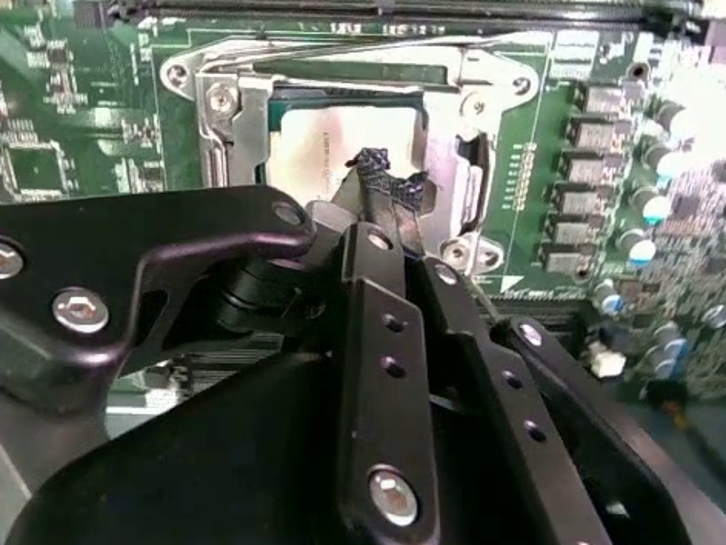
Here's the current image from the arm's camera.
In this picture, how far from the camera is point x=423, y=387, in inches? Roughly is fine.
The depth is 3 inches.
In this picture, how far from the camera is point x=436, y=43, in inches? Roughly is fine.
The depth is 6 inches.
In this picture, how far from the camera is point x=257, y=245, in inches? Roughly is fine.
The depth is 4 inches.
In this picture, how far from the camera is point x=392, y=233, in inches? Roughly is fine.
The depth is 5 inches.
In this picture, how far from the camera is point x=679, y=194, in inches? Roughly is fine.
The depth is 7 inches.
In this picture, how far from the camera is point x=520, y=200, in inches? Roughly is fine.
The depth is 7 inches.
